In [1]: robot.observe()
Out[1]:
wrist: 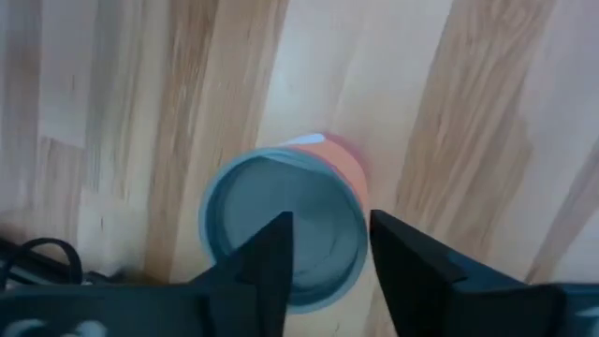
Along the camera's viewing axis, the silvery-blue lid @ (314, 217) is 4.4 inches out.
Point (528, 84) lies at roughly 6.1 inches from the camera.
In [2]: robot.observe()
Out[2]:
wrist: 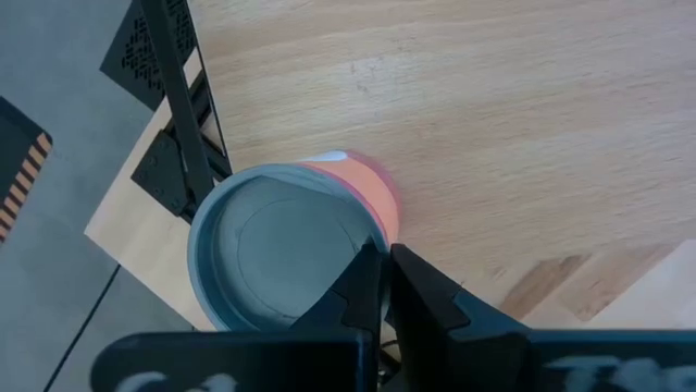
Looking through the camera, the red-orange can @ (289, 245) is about 4.4 inches away.
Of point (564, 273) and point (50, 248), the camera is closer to point (564, 273).
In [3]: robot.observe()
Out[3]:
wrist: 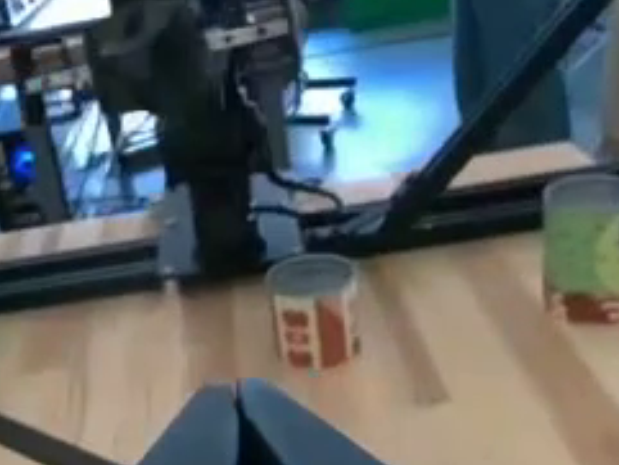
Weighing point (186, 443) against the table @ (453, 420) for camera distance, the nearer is point (186, 443).
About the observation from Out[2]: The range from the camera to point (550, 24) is 6.3 inches.
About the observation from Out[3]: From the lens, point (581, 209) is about 23.0 inches away.
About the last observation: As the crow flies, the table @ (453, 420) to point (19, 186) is 87.0 inches.
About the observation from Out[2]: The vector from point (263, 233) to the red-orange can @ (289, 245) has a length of 0.4 inches.
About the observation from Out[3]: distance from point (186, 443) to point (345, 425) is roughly 18.0 inches
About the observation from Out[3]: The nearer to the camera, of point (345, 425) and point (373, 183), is point (345, 425).
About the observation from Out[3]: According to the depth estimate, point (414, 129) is 131.3 inches from the camera.
